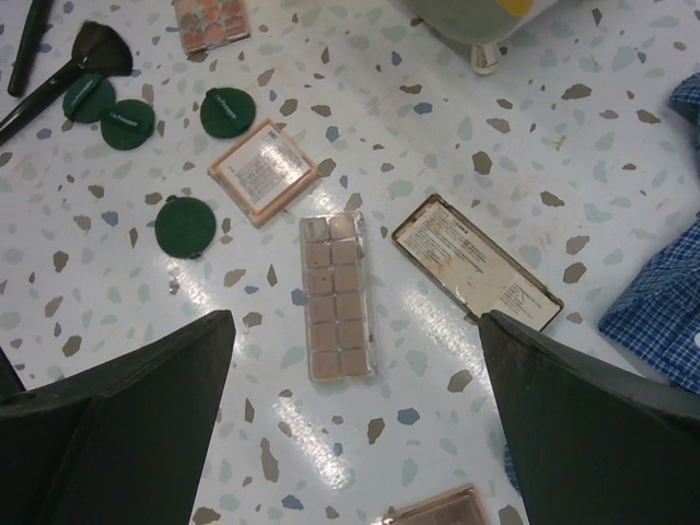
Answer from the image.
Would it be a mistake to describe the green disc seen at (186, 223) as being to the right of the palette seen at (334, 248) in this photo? yes
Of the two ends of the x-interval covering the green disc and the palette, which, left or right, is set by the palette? right
